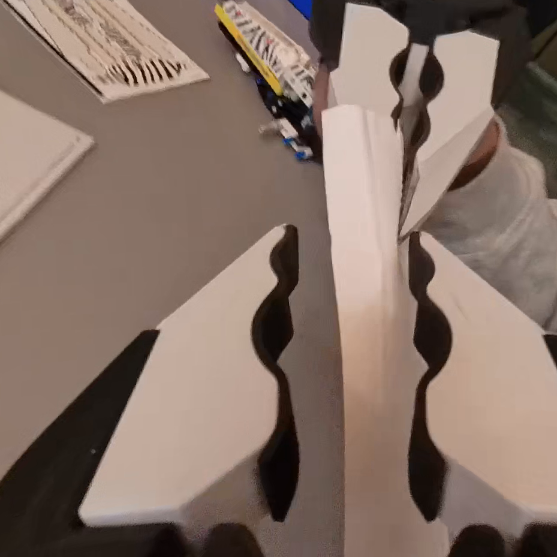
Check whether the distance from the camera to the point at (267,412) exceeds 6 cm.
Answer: yes
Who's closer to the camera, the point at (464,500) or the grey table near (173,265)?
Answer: the point at (464,500)
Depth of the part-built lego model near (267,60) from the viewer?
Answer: 41.6 cm
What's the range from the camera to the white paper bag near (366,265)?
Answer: 12.9 cm
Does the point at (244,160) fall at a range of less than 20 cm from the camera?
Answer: no
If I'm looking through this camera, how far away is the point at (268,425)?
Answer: 7.6 cm
